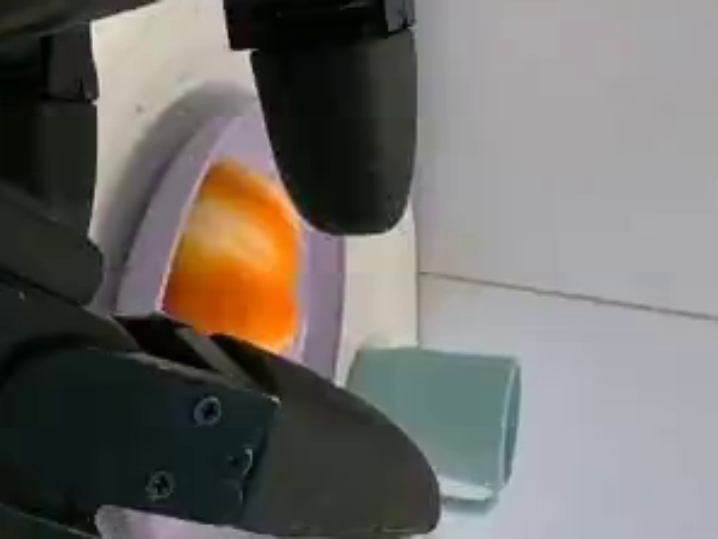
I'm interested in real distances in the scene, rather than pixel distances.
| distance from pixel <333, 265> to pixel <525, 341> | 13 inches |
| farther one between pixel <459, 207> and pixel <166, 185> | pixel <459, 207> |
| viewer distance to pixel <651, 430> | 29 inches |
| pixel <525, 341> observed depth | 29 inches |
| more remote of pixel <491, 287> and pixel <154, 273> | pixel <491, 287> |
